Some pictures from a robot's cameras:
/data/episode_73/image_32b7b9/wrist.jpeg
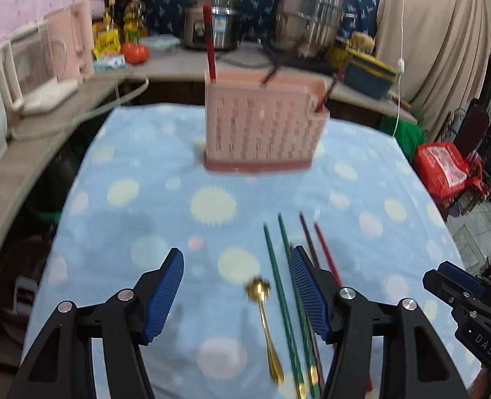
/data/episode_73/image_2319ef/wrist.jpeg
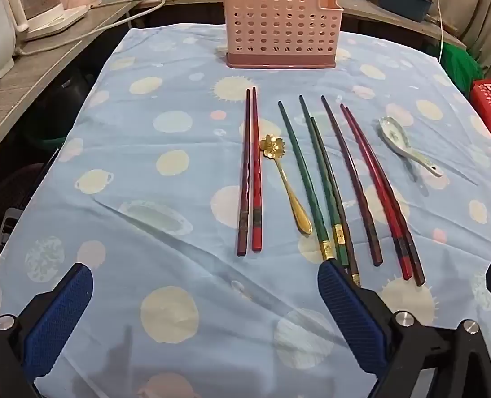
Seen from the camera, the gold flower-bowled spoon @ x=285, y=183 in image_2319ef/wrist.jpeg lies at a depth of 0.269 m.
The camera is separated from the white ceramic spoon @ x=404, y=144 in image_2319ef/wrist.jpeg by 0.304 m.
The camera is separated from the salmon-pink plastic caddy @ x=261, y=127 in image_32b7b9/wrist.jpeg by 0.296 m.
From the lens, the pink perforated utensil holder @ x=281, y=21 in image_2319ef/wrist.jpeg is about 0.342 m away.
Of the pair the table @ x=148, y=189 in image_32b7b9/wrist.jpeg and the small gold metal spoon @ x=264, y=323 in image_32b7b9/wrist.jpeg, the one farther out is the table.
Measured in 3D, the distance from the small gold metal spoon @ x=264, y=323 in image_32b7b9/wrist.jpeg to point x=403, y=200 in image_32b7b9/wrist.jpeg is 0.350 m.
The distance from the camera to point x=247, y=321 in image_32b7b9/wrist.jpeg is 0.208 m.
